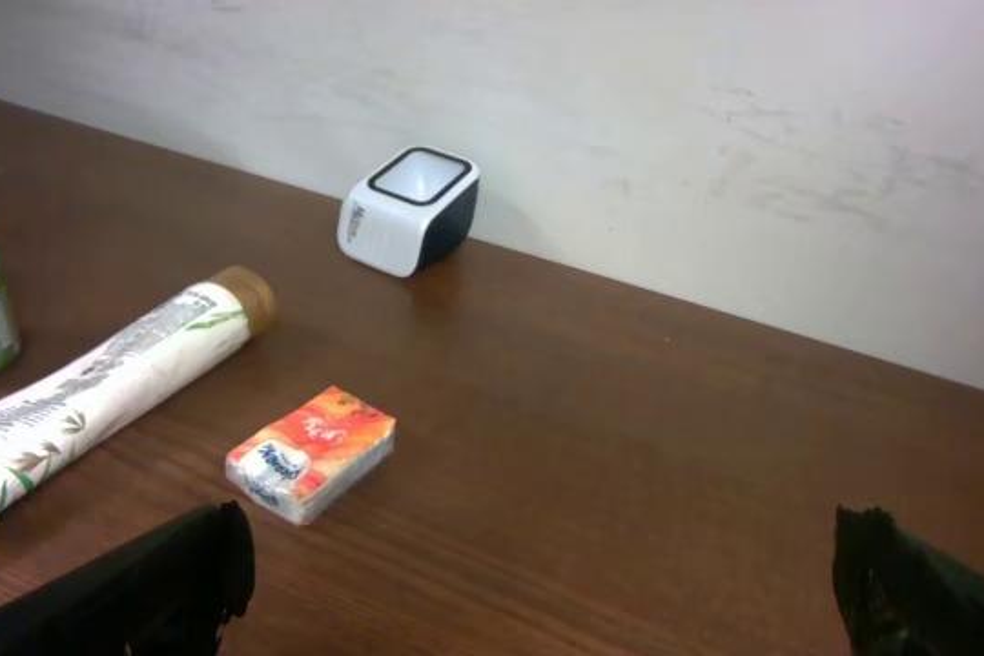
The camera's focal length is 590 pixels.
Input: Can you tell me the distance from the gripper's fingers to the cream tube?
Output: 11.5 in
